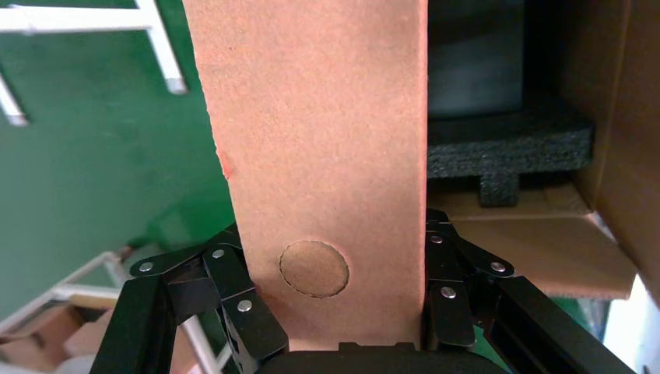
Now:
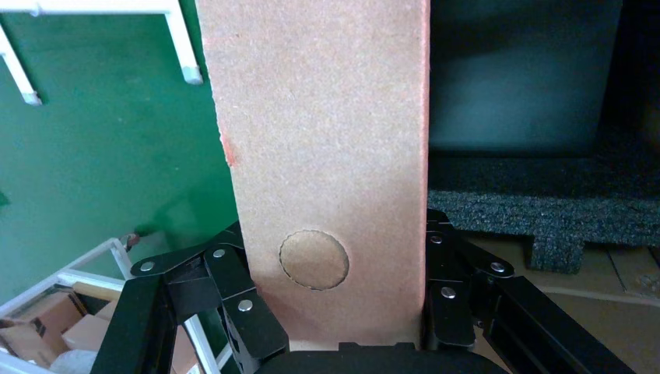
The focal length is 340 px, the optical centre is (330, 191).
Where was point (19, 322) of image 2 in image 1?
[18, 337]
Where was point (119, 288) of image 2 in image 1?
[116, 295]
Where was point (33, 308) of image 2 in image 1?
[31, 322]
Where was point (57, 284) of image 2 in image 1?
[53, 299]
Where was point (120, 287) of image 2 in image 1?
[117, 293]
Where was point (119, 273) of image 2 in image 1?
[115, 283]
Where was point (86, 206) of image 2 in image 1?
[77, 223]
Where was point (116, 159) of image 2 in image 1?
[105, 173]
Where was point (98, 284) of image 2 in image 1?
[95, 295]
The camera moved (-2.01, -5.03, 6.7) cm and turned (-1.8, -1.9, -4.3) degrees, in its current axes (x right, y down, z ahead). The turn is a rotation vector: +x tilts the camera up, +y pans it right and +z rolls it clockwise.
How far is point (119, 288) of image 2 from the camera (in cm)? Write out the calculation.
Same point in image 1: (116, 295)
Lens distortion: small
Without the rotation = (116, 295) rotated by (1.8, 1.9, 4.3) degrees = (127, 266)
Disparity in y = 266 - 288 = -22 px
Pixels from centre = 266 - 191 = 75 px
Depth = (focal length × move down - pixels from centre × move ahead) / disparity = (340 × (-5.03) - 75 × 6.7) / (-22) = (-1710.2 - 502.5) / (-22) = -2212.7 / (-22) = 100.6 cm
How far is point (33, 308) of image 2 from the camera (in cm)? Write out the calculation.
Same point in image 1: (31, 322)
Lens distortion: small
Without the rotation = (31, 322) rotated by (1.8, 1.9, 4.3) degrees = (45, 285)
Disparity in y = 285 - 308 = -23 px
Pixels from centre = 285 - 191 = 94 px
Depth = (focal length × move down - pixels from centre × move ahead) / disparity = (340 × (-5.03) - 94 × 6.7) / (-23) = (-1710.2 - 629.8) / (-23) = -2340 / (-23) = 101.7 cm
